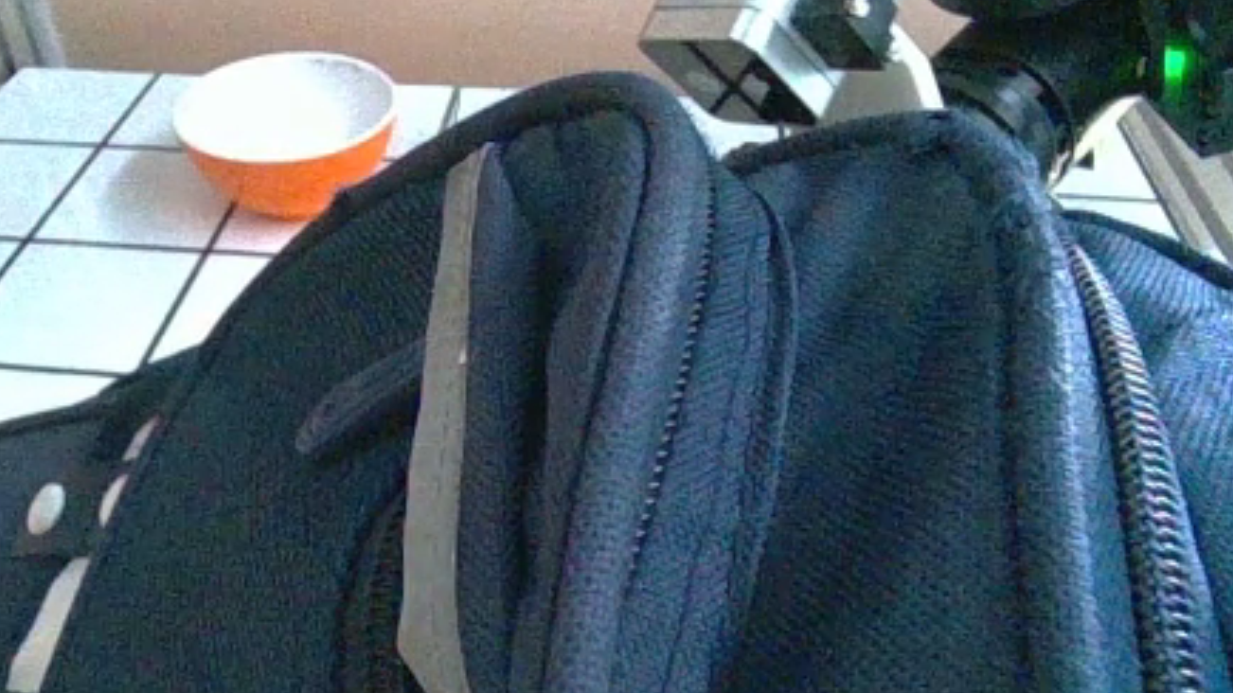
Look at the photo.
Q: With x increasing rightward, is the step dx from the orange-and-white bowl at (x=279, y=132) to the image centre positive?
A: yes
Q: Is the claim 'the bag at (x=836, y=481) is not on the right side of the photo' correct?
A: no
